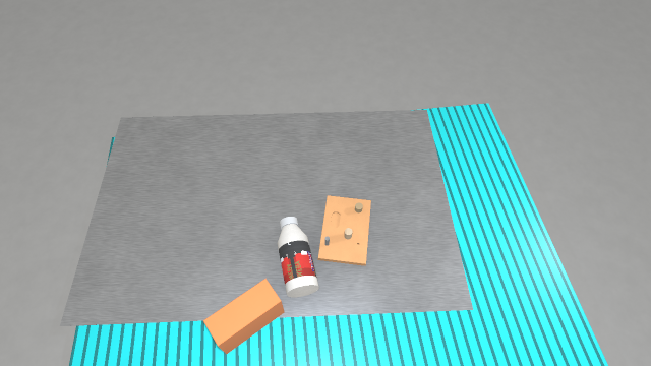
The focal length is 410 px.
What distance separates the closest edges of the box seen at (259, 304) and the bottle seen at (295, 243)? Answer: 1.5 cm
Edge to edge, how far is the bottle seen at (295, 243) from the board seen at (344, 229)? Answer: 1.4 cm
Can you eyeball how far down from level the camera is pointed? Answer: 58 degrees
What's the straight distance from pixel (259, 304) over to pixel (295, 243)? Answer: 11.1 cm
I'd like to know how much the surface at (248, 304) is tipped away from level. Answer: 0 degrees
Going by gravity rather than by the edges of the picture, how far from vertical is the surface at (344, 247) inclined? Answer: 90 degrees
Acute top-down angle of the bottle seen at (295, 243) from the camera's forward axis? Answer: 14 degrees
